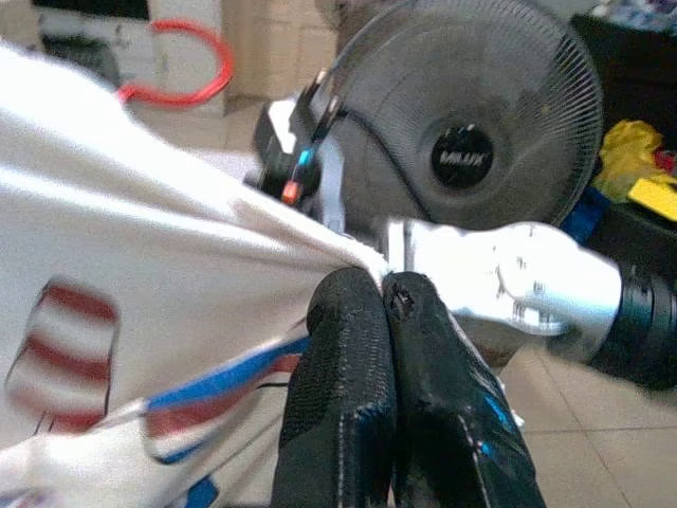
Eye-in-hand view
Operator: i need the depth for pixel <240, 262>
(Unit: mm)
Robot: 107 millimeters
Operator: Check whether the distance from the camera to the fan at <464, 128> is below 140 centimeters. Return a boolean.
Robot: true
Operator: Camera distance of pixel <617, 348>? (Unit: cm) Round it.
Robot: 22 centimeters
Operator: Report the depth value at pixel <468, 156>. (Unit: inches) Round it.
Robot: 26 inches
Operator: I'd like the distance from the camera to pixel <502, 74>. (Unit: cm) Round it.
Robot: 61 centimeters
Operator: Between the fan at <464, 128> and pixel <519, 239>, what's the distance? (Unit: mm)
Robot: 455 millimeters
